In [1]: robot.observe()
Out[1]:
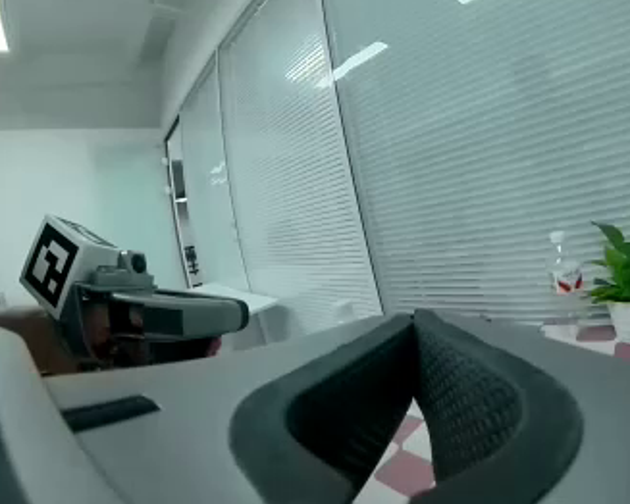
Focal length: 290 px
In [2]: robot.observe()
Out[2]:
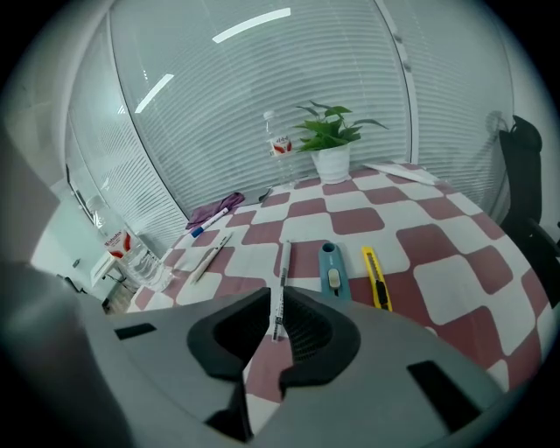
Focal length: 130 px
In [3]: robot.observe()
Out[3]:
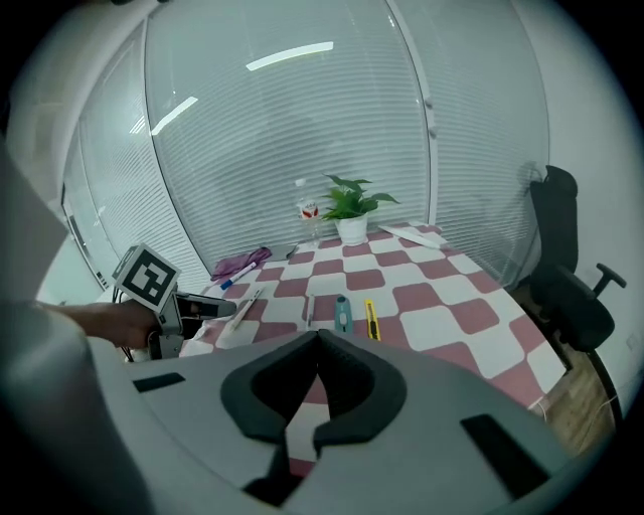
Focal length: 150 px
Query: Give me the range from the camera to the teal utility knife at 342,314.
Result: It's 24.9 cm away.
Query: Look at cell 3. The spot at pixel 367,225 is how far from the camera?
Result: It's roughly 58.3 cm from the lens.
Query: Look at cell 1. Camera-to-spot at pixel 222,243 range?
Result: That's 218.3 cm.
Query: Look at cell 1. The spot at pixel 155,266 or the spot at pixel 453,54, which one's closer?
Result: The spot at pixel 453,54 is closer.
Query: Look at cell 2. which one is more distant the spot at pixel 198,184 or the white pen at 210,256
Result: The spot at pixel 198,184 is further away.
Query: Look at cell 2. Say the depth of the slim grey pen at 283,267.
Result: Estimated at 17.3 cm.
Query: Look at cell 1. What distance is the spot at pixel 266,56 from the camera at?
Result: Roughly 131.2 cm from the viewpoint.
